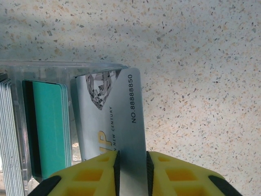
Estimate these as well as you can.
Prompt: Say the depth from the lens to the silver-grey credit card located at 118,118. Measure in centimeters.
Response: 9.2 centimeters

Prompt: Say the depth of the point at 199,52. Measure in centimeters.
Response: 16.8 centimeters

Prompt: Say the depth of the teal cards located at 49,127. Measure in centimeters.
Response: 11.1 centimeters

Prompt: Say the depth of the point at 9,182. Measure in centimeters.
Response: 10.0 centimeters

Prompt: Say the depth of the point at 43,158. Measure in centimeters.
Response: 11.8 centimeters

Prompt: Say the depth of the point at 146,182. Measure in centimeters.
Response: 8.6 centimeters

